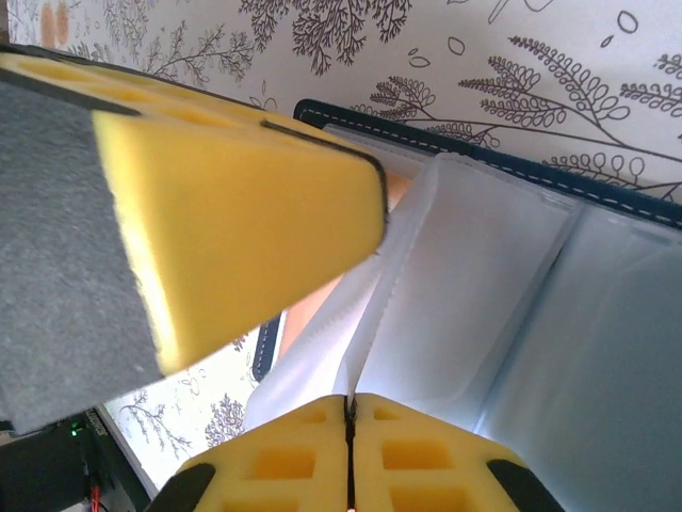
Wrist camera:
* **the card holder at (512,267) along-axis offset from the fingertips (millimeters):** 13
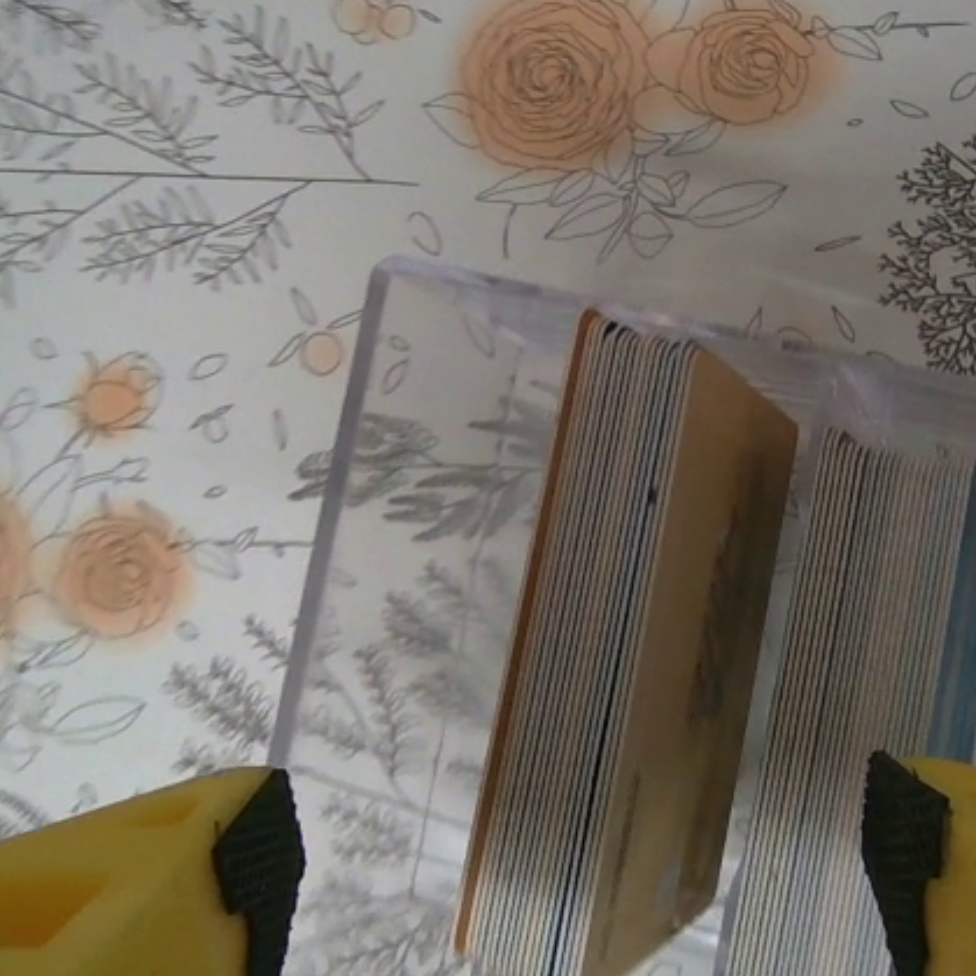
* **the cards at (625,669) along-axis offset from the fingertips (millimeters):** 23
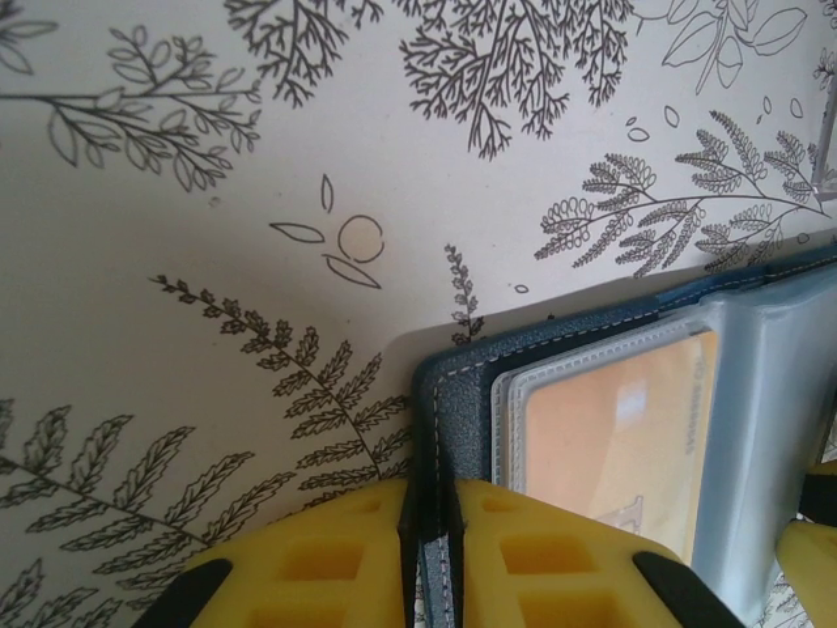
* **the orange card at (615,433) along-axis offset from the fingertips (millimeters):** 13
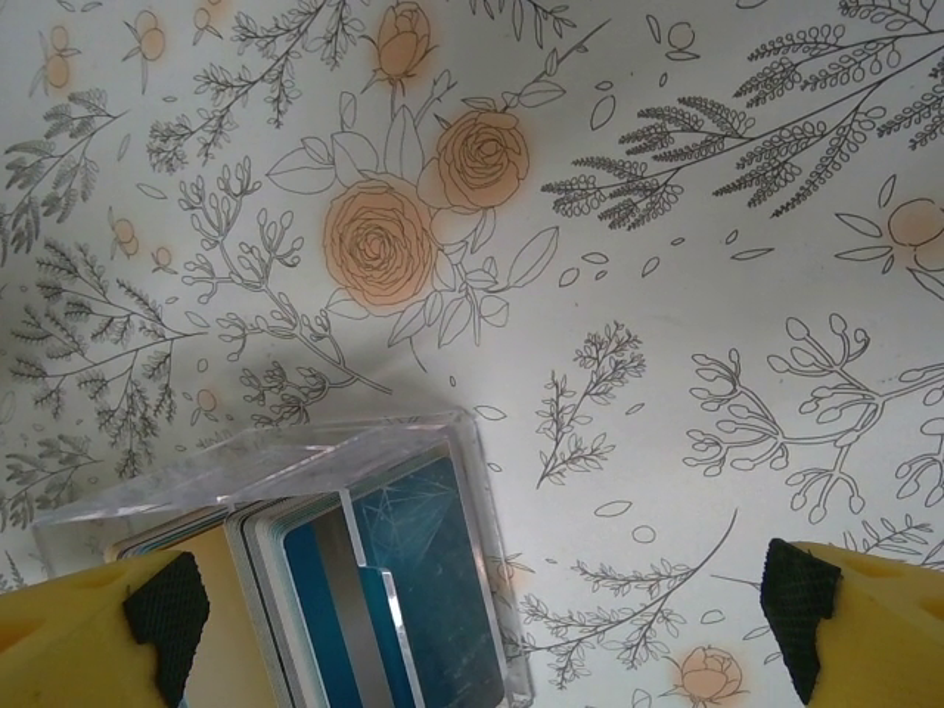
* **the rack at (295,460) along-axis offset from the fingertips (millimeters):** 86
